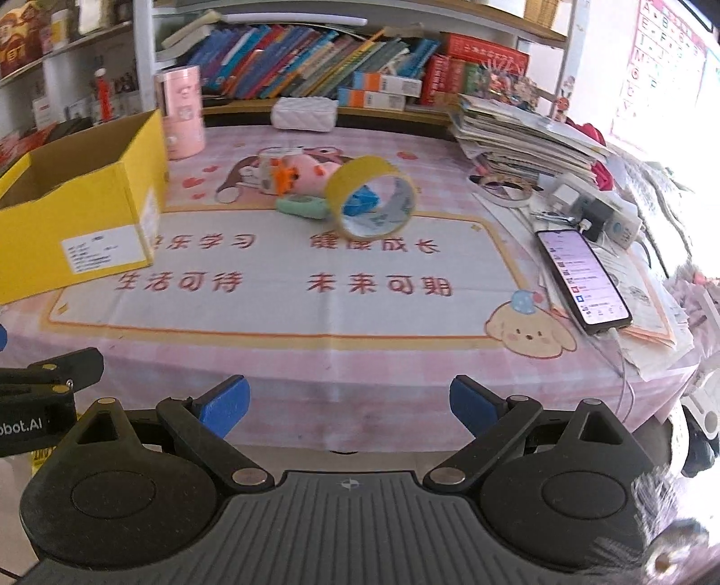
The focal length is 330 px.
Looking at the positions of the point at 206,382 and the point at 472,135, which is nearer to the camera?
the point at 206,382

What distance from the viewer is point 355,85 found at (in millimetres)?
600

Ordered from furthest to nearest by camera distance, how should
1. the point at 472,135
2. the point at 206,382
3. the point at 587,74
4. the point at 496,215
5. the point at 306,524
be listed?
the point at 587,74, the point at 472,135, the point at 496,215, the point at 206,382, the point at 306,524

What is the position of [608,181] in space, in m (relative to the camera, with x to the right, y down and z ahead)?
(0.570, -0.256, 0.537)

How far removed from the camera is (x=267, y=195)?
1.328 ft

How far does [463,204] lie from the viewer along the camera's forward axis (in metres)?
0.434

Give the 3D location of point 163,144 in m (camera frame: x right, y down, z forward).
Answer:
(-0.254, -0.214, 0.380)

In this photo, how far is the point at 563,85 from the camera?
514 millimetres

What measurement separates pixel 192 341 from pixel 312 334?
9.6 centimetres

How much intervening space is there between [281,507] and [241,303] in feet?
0.797

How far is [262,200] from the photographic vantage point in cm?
39.5

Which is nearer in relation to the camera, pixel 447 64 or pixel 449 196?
pixel 449 196

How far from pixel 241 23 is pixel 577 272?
2.611ft

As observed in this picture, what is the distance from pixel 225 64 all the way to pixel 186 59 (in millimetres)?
109

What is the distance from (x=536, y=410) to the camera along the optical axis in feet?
0.255

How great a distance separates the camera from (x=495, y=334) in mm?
273

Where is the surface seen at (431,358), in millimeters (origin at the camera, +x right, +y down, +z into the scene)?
(65, 46, 251)

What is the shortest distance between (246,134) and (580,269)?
0.605 metres

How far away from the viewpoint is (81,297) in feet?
0.856

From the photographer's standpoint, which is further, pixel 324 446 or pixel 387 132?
pixel 387 132

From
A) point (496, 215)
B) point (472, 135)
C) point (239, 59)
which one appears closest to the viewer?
point (496, 215)

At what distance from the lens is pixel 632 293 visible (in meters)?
0.310

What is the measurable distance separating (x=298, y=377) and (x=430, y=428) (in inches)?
4.30
